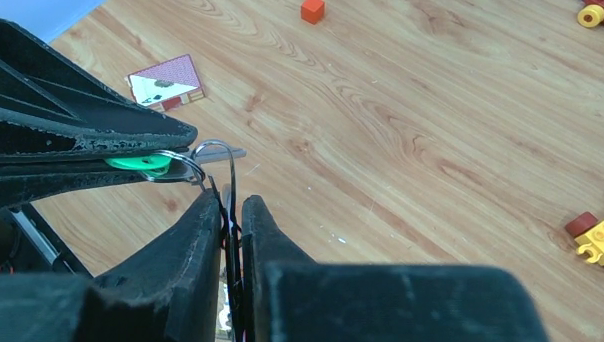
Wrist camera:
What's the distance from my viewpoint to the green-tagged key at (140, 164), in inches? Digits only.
5.1

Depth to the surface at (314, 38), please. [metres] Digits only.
0.604

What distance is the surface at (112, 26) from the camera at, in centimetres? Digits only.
61.5

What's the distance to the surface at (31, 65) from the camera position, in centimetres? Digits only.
13.5

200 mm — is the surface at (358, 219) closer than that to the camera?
No.

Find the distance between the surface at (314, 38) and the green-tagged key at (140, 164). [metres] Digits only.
0.514

